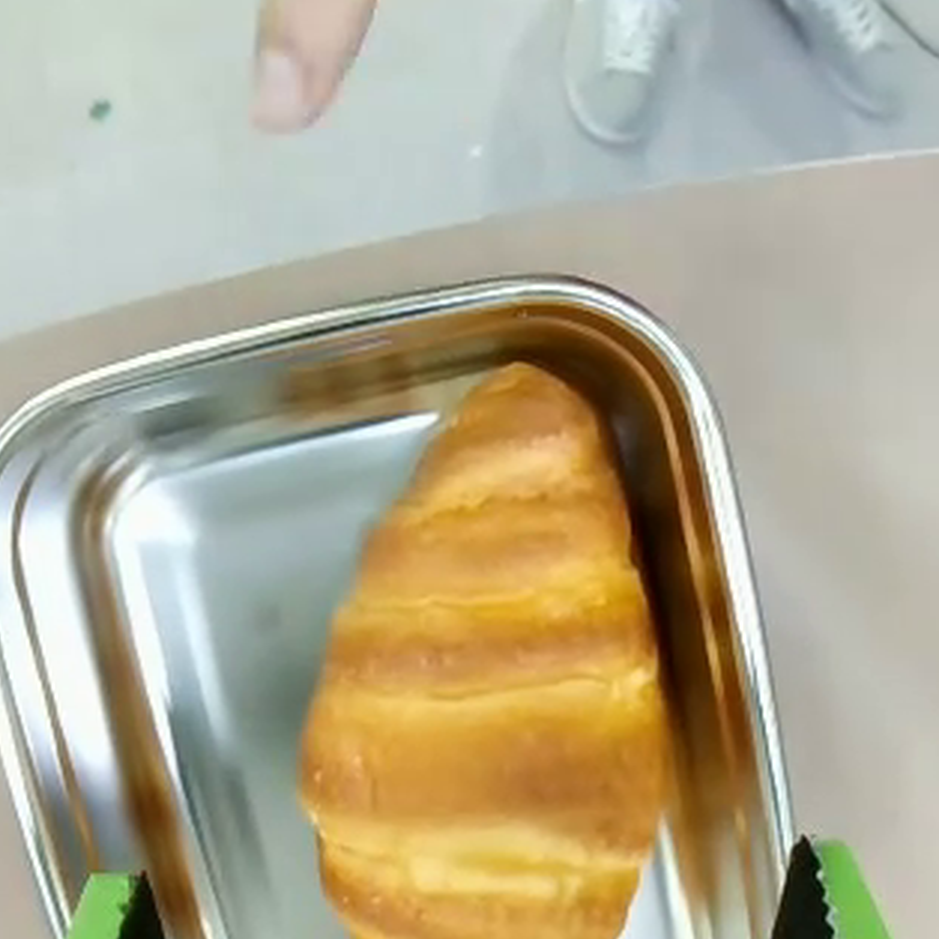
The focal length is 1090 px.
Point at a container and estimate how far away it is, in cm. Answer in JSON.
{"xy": [25, 566], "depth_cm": 18.6}
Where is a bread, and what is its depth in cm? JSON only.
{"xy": [491, 737], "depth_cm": 18.2}
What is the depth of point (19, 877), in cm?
23.7
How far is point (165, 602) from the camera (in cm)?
22.3
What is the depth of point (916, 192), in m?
0.211
